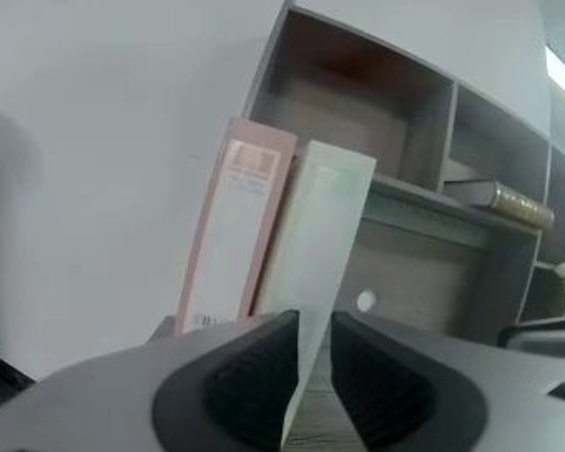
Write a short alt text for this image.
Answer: Gripper facing pink and pale green items by grey shelves
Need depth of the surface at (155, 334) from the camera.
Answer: ~388 mm
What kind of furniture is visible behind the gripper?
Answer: It is a grey shelving unit with open compartments, next to a plain pale wall.
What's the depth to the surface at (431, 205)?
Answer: ~393 mm
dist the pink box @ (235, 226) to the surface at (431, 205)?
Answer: ~358 mm
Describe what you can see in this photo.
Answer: The view is tilted, with a dark two-fingered gripper at the bottom edge. Beyond it, a pink and a pale green book-like or box-like object stand side by side next to grey open shelves. A thick book with a gold-toned decorated side lies in one of the compartments, and a pale wall fills the left side.
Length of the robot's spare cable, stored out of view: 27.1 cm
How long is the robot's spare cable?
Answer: The spare cable is 27.1 cm long.
